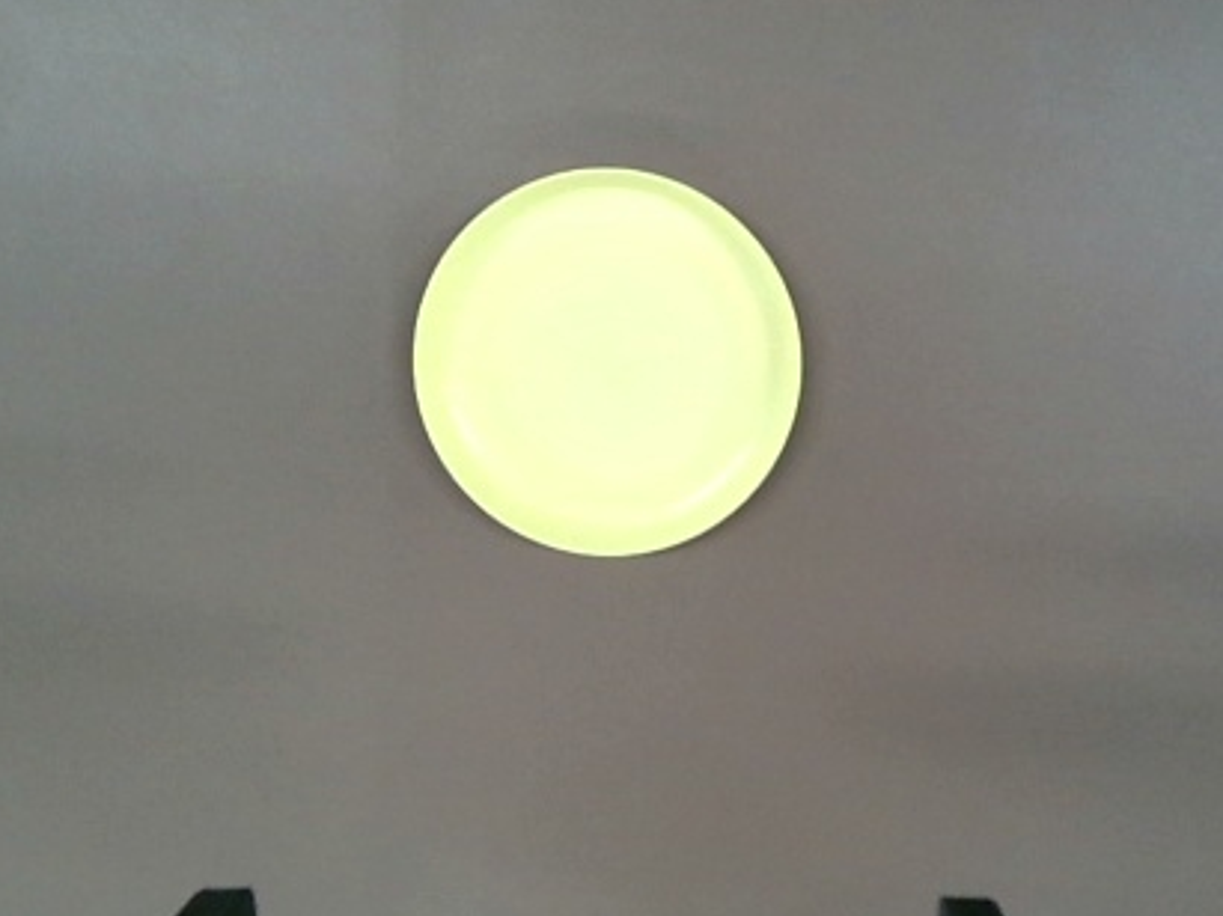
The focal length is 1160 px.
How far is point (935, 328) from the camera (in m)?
0.558
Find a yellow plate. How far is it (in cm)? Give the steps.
Pixel: (608, 355)
Endpoints: (415, 362), (798, 362)
Span in the image = 798 - 415 = 383 px
Real span ≈ 18.4 cm
Depth = focal length × real span / span in the image = 1160 × 18.4 / 383 = 55.7 cm
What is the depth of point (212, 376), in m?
0.566
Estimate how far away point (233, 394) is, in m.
0.569
